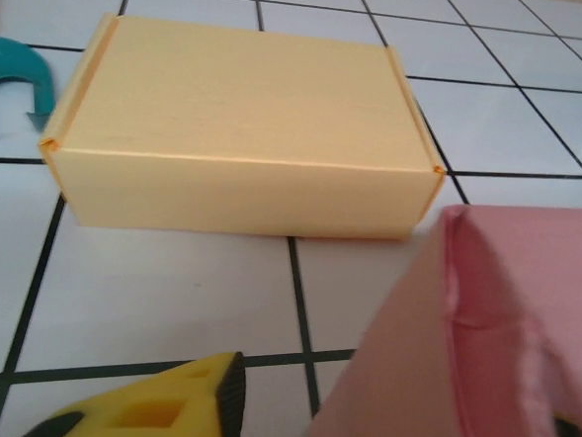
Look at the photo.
Compared with the jaws, the finished yellow box near (242,137) is off to the left.
By my estimate, the finished yellow box near (242,137) is 6 inches from the camera.
